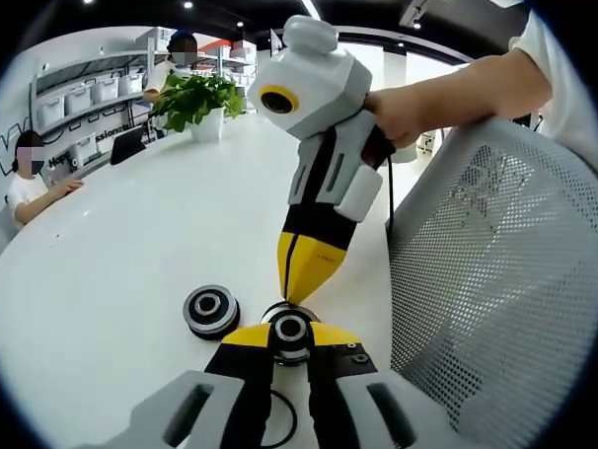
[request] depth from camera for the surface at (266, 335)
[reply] 3.8 inches
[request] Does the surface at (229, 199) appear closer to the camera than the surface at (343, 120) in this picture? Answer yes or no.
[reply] No
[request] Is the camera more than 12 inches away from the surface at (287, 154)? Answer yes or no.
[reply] Yes
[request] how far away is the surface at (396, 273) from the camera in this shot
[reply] 7.6 inches
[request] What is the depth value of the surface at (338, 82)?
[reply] 3.9 inches
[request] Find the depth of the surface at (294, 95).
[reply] 4.5 inches
